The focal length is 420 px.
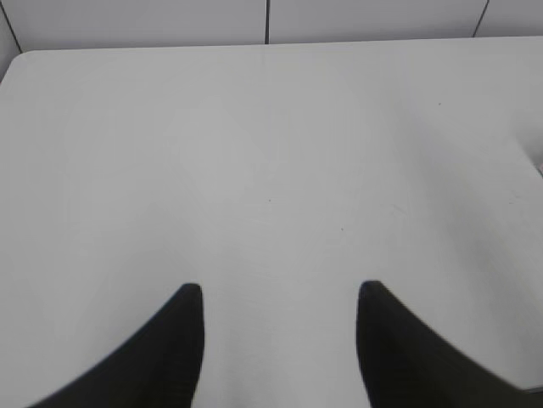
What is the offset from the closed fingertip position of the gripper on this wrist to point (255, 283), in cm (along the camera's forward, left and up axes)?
(27.8, 2.0, -5.5)

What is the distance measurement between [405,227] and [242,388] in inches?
8.75

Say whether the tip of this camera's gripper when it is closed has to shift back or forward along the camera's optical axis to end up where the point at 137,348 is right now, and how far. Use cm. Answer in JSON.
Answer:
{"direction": "back", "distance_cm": 3.5}

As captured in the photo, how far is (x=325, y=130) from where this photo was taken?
1.727 ft

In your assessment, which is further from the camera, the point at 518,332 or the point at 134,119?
the point at 134,119

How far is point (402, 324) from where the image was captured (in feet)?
0.300

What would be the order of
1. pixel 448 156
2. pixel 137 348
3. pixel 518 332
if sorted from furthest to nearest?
pixel 448 156
pixel 518 332
pixel 137 348

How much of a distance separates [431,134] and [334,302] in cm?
26.5

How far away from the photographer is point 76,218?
0.424m

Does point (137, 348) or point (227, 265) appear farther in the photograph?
point (227, 265)

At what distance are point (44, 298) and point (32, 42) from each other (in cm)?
41.4

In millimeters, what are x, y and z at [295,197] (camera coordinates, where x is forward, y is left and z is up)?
(453, -24, -6)

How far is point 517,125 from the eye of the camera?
0.544 m

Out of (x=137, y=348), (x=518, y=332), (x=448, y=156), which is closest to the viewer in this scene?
(x=137, y=348)

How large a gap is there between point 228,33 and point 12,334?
47.5 centimetres

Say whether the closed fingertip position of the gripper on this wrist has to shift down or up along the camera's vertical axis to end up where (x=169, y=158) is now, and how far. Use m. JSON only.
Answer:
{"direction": "up", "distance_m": 0.072}

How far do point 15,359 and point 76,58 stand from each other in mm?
436

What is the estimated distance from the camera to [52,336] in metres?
0.356

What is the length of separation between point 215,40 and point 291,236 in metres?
0.358

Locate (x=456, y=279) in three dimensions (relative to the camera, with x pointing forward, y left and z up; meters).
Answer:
(0.391, -0.170, -0.081)

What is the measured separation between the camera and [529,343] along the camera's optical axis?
355 mm

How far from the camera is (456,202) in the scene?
45.5cm

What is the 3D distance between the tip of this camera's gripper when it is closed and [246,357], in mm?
260

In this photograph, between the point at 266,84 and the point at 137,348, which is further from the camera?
the point at 266,84

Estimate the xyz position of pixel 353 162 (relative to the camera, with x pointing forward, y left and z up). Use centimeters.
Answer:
(48.9, -9.3, 3.5)

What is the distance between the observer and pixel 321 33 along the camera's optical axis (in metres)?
0.652

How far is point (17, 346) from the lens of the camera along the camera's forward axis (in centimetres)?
34.1
